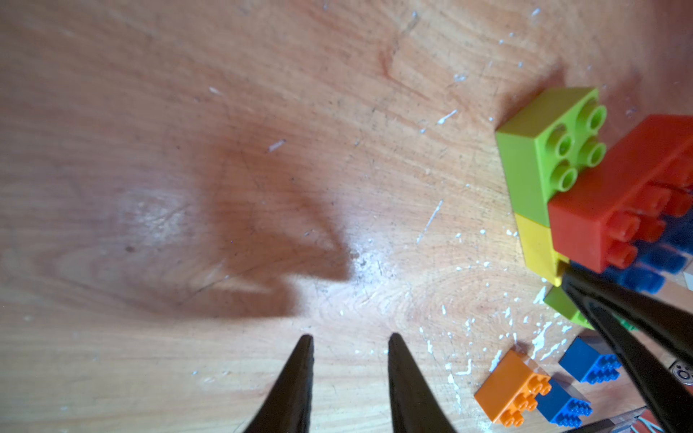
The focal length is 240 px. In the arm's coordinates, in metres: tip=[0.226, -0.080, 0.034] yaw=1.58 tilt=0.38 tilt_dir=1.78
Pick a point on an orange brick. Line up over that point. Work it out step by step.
Orange brick: at (506, 394)
Spot straight below the gripper: (333, 309)
Error right in the picture ≈ 0.126 m
Error up in the picture ≈ -0.105 m
Picture right, in the arm's axes = (cos(yaw), sin(yaw)) = (cos(1.58), sin(1.58)) = (-0.009, 1.000)
Picture up, in the arm's axes = (-sin(yaw), cos(yaw)) = (-1.000, -0.009)
Move = error right × picture right + error up × picture up = 0.126 × (-0.009, 1.000) + (-0.105) × (-1.000, -0.009) = (0.104, 0.127) m
New position = tip + move = (0.226, -0.080) + (0.104, 0.127) = (0.330, 0.047) m
Distance to move = √(0.104² + 0.127²) = 0.164 m
Lined up before the move (within 0.02 m)? 0.164 ≥ 0.02, so no
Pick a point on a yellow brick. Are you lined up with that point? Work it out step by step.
Yellow brick: at (547, 262)
Spot straight below the gripper: (333, 309)
Error right in the picture ≈ 0.123 m
Error up in the picture ≈ 0.003 m
Picture right, in the arm's axes = (cos(yaw), sin(yaw)) = (cos(1.58), sin(1.58)) = (-0.009, 1.000)
Picture up, in the arm's axes = (-sin(yaw), cos(yaw)) = (-1.000, -0.009)
Move = error right × picture right + error up × picture up = 0.123 × (-0.009, 1.000) + 0.003 × (-1.000, -0.009) = (-0.004, 0.123) m
New position = tip + move = (0.226, -0.080) + (-0.004, 0.123) = (0.222, 0.043) m
Distance to move = √((-0.004)² + 0.123²) = 0.123 m
Lined up (within 0.02 m)? 0.123 ≥ 0.02, so no
